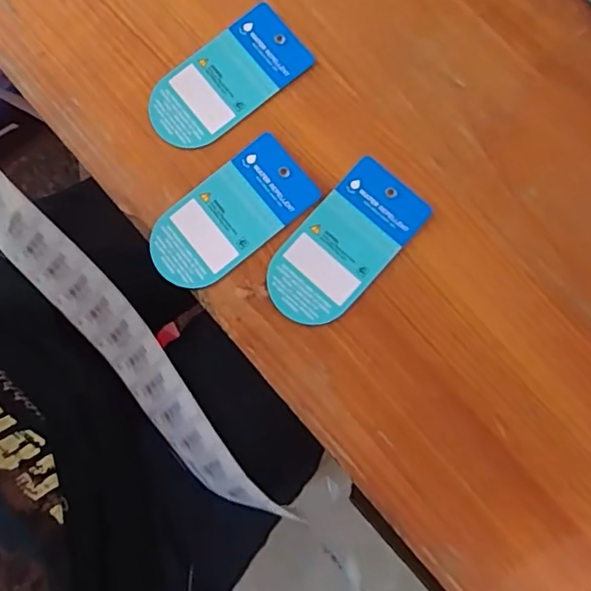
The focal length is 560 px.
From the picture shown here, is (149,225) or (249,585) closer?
(149,225)

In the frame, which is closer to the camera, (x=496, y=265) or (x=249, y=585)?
(x=496, y=265)

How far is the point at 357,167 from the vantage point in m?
0.30

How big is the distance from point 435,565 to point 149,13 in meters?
0.33

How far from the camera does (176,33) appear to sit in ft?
0.97

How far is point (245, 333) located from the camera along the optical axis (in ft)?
0.99

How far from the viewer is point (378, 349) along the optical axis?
1.007 feet

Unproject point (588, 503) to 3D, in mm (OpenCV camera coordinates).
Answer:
(136, 97, 319)

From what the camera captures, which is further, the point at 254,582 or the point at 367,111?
the point at 254,582

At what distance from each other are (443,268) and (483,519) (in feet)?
0.41

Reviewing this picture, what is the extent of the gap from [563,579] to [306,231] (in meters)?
0.21

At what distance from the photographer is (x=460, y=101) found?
316mm

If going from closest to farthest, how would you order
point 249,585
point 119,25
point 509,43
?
point 119,25 < point 509,43 < point 249,585

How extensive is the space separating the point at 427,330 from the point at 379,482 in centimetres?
8.0

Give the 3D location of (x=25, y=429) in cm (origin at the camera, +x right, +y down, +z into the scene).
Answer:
(-15.0, 7.2, 29.5)

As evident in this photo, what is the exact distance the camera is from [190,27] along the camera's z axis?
0.30 metres

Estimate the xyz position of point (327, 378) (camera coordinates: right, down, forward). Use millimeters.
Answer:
(12, 40, 304)

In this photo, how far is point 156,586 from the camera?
409 millimetres

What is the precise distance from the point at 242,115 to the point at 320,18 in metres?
0.07

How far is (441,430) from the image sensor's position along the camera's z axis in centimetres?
30.7

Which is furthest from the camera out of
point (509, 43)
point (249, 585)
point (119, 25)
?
point (249, 585)

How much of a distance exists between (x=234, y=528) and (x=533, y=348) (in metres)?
0.26

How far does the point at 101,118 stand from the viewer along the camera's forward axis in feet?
0.96
